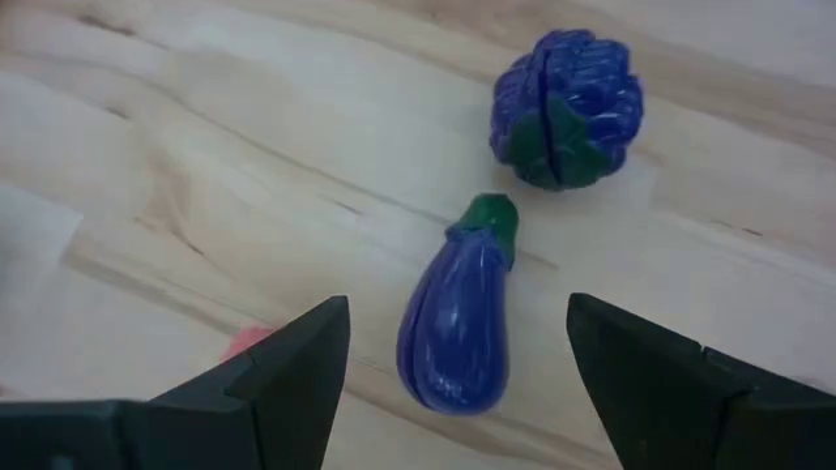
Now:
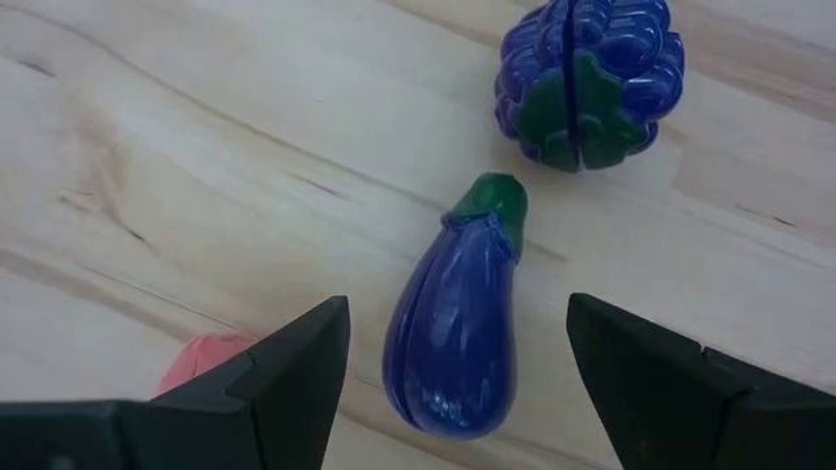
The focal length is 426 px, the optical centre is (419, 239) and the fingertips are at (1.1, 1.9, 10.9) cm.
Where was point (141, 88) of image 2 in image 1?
[200, 127]
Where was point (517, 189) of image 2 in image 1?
[509, 207]
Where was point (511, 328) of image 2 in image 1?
[503, 324]
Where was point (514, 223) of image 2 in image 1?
[506, 236]
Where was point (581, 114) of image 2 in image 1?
[557, 145]
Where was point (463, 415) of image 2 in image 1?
[463, 395]
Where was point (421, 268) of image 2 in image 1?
[427, 274]
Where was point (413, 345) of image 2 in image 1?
[420, 338]
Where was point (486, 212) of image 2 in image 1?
[480, 226]
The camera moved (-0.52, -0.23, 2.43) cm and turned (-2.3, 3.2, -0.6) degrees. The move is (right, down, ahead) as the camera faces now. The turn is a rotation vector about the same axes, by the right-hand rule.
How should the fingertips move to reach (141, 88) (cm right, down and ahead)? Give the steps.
Match in image 1: (200, 127)
Lens distortion: small
Without the rotation = (200, 127) rotated by (2.3, -3.2, 0.6) degrees = (167, 102)
Shift in x = 167 - 141 = 26 px
Pixels from centre = 167 - 419 = -252 px
Depth = (focal length × move right - pixels from centre × move ahead) / shift = (426 × (-0.52) - (-252) × 2.43) / 26 = (-221.52 - (-612.36)) / 26 = 390.84 / 26 = 15.0 cm
Right of the camera = (x - centre x) × depth / focal length = (141 - 419) × 15.0 / 426 = -9.8 cm
Down from the camera = (y - centre y) × depth / focal length = (88 - 239) × 15.0 / 426 = -5.3 cm
From the fingertips = (right, down, depth) - fingertips = (-9.8, -5.3, 15.0) - (1.1, 1.9, 10.9) = (-10.9, -7.2, 4.1) cm
Would the fingertips close on that exact spot? no
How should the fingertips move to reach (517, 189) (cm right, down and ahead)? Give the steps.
Match in image 1: (509, 207)
Lens distortion: small
Without the rotation = (509, 207) rotated by (2.3, -3.2, 0.6) degrees = (485, 191)
Shift in x = 485 - 517 = -32 px
Pixels from centre = 485 - 419 = 66 px
Depth = (focal length × move right - pixels from centre × move ahead) / shift = (426 × (-0.52) - 66 × 2.43) / (-32) = (-221.52 - 160.38) / (-32) = -381.9 / (-32) = 11.9 cm
Right of the camera = (x - centre x) × depth / focal length = (517 - 419) × 11.9 / 426 = 2.7 cm
Down from the camera = (y - centre y) × depth / focal length = (189 - 239) × 11.9 / 426 = -1.4 cm
From the fingertips = (right, down, depth) - fingertips = (2.7, -1.4, 11.9) - (1.1, 1.9, 10.9) = (1.6, -3.3, 1.0) cm
Would the fingertips close on that exact spot? no
